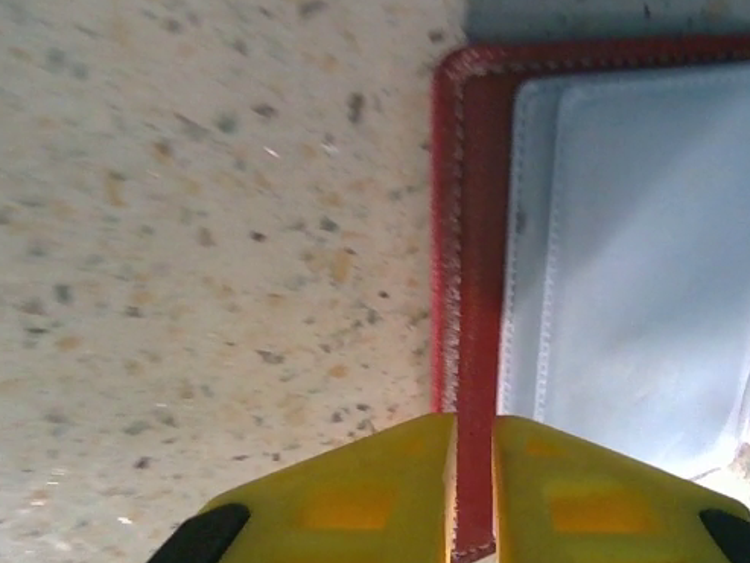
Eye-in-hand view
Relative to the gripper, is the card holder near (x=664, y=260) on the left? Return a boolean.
False
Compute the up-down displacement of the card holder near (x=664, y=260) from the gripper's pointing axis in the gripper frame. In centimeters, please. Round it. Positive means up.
+2
